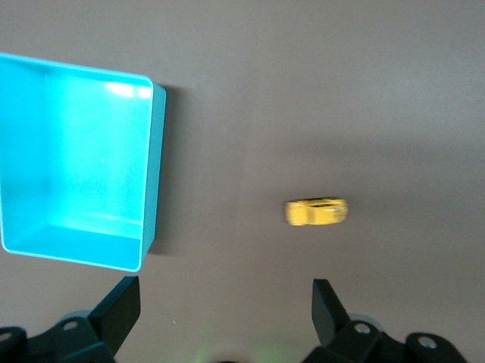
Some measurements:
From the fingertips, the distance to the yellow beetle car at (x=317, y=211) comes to 15.7 in.
